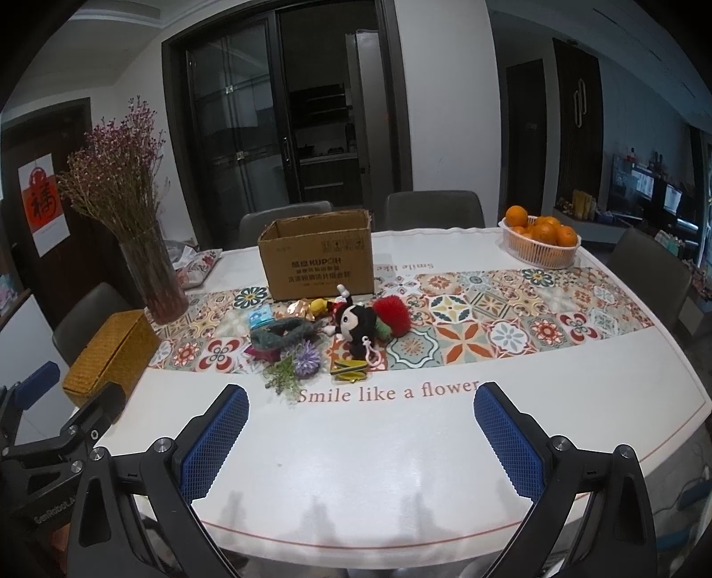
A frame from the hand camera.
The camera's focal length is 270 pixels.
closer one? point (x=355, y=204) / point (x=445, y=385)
point (x=445, y=385)
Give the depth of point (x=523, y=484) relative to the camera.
about 6 cm
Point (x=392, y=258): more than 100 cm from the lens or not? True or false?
false
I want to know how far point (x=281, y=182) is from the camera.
about 164 cm
